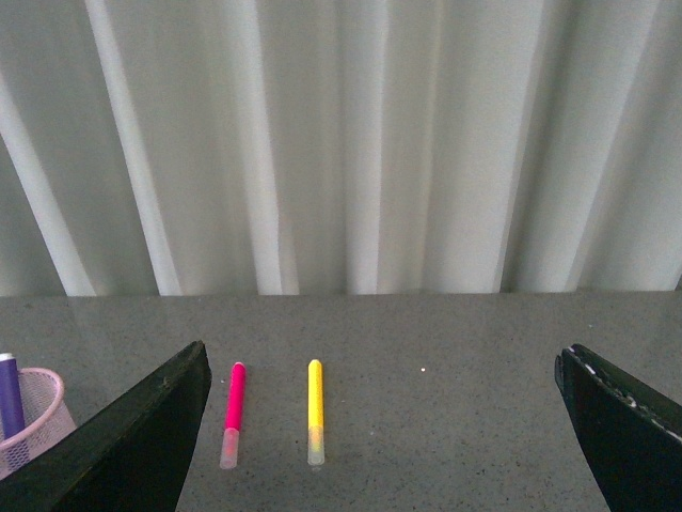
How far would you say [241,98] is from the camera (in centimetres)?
52.4

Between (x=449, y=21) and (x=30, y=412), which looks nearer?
(x=30, y=412)

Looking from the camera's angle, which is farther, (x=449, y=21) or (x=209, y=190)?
(x=209, y=190)

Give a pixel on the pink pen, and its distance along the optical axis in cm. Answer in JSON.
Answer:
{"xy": [233, 412], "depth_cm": 43.5}

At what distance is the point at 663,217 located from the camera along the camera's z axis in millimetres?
602

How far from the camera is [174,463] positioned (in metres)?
0.08

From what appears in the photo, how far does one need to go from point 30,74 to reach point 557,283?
766mm

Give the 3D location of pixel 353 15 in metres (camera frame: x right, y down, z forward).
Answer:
(0.015, -0.277, 0.489)

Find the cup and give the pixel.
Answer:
[31,417]

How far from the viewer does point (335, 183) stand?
608 millimetres

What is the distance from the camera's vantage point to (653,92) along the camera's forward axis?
52.9cm

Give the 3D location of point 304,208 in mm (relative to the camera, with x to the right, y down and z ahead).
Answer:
(-52, -67, 612)

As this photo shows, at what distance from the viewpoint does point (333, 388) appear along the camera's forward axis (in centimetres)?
47.9

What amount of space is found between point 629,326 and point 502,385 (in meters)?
0.24

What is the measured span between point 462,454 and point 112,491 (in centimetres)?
39.9

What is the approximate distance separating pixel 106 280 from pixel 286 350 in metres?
0.34

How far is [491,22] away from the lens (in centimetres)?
48.8

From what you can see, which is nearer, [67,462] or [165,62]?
[67,462]

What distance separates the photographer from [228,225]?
658 millimetres
